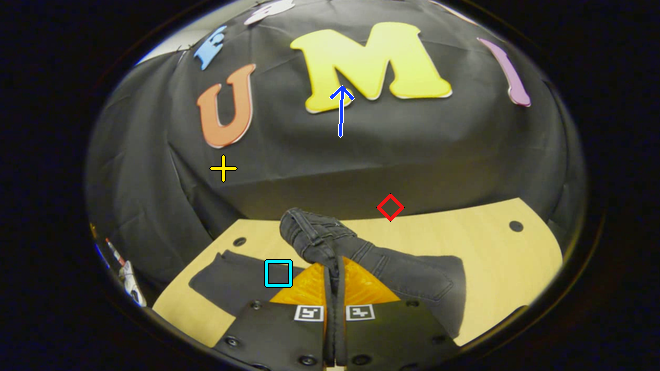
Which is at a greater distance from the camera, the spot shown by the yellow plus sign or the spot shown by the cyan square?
the spot shown by the yellow plus sign
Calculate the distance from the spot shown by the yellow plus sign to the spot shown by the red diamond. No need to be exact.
0.60 m
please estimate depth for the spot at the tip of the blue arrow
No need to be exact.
0.34 m
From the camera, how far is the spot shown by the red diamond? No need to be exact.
0.47 m
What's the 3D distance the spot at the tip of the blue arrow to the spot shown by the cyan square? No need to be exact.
0.54 m
